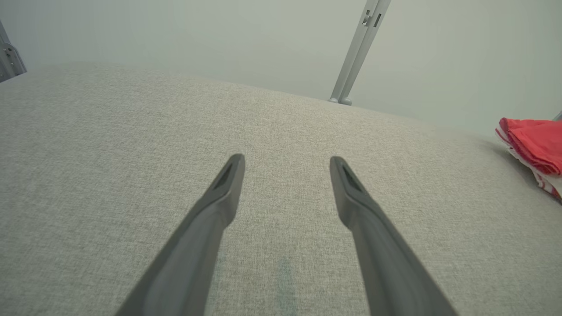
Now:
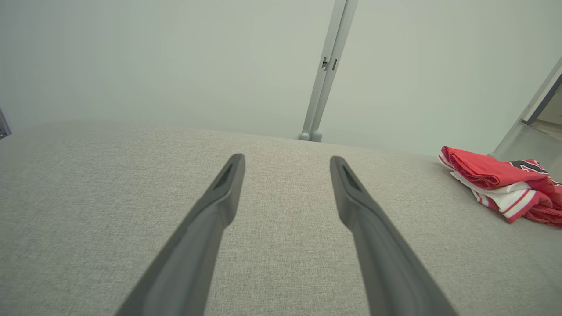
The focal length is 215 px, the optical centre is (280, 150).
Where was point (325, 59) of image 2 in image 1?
[368, 12]
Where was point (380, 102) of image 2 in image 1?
[423, 70]
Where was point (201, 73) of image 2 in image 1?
[225, 20]
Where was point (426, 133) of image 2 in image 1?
[467, 110]
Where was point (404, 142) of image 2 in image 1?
[440, 118]
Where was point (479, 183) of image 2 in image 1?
[541, 167]
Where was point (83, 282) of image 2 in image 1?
[94, 239]
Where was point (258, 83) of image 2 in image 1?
[288, 36]
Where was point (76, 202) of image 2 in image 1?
[88, 146]
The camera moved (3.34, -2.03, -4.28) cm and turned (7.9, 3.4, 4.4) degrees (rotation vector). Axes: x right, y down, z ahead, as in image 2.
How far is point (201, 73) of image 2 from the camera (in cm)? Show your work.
Same point in image 1: (225, 20)
Lens distortion: small
Without the rotation = (225, 20) rotated by (-7.9, -3.4, -4.4) degrees = (207, 60)
Disparity in y = 60 - 73 = -13 px
Pixels from centre = 60 - 150 = -90 px
Depth = (focal length · move down - pixels from centre · move ahead) / disparity = (215 · (-2.03) - (-90) · (-4.28)) / (-13) = (-436.45 - 385.2) / (-13) = -821.65 / (-13) = 63.2 cm
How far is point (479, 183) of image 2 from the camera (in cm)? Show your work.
Same point in image 1: (541, 167)
Lens distortion: too large to triangulate
Depth ≈ 35.6 cm
